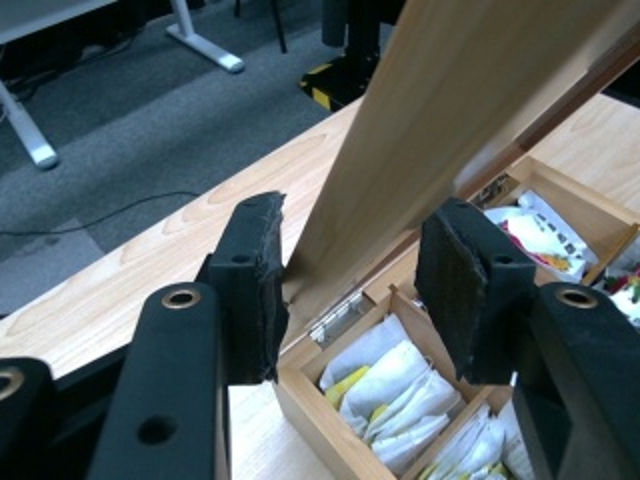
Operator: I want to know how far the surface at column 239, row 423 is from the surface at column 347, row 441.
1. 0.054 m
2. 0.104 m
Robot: 2
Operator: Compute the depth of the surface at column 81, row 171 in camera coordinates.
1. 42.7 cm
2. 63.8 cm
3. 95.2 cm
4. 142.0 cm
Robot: 4
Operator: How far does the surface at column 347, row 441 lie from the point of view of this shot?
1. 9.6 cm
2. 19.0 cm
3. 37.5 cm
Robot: 2
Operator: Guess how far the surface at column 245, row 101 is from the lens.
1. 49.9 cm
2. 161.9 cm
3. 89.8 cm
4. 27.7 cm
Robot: 2
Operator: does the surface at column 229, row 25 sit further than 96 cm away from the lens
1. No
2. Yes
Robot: 2
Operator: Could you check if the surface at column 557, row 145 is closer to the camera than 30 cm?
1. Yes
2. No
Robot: 2
